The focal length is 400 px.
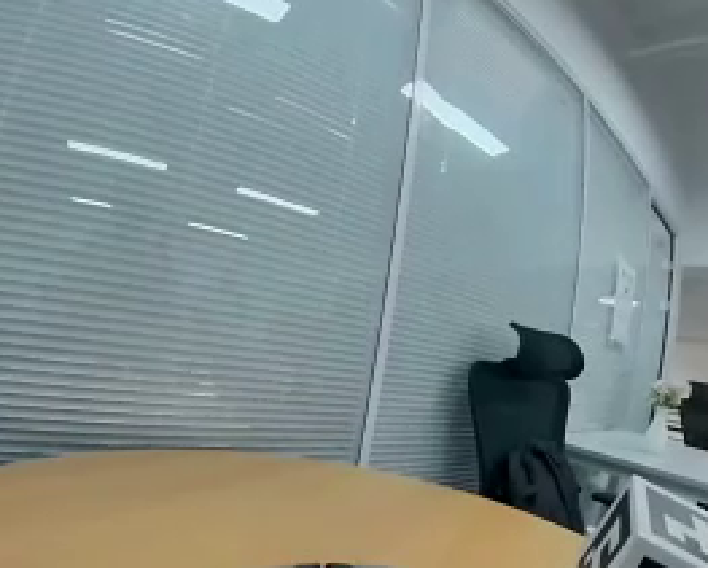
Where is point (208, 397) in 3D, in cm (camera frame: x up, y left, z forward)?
(-23.0, 30.3, 78.8)

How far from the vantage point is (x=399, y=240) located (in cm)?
110.8

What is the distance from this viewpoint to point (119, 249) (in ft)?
2.308

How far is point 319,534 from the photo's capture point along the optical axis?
1.526 ft

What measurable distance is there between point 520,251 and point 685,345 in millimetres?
3158

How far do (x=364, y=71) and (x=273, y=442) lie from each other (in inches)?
38.51

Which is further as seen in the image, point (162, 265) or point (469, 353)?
point (469, 353)

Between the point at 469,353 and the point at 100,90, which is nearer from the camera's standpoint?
the point at 100,90

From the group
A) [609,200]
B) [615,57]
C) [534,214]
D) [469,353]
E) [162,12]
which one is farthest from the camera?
[615,57]

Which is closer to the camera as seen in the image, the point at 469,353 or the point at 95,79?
the point at 95,79

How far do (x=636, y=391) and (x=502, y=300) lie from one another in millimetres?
1884

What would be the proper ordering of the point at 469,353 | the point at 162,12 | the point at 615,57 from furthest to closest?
1. the point at 615,57
2. the point at 469,353
3. the point at 162,12

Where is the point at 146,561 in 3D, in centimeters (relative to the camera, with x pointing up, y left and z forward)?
(-28.0, 21.5, 32.4)

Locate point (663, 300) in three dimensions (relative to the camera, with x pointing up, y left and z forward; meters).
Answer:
(-0.031, -2.423, 2.832)

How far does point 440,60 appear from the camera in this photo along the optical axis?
124.4cm

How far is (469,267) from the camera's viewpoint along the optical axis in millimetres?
1286

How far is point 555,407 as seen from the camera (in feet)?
4.402

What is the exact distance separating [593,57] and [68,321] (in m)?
2.655

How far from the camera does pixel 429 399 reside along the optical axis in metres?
1.169

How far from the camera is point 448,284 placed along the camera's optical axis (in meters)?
1.222

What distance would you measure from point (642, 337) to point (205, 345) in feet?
9.226

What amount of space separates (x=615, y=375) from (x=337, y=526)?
2263mm

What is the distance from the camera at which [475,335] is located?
129.8 cm
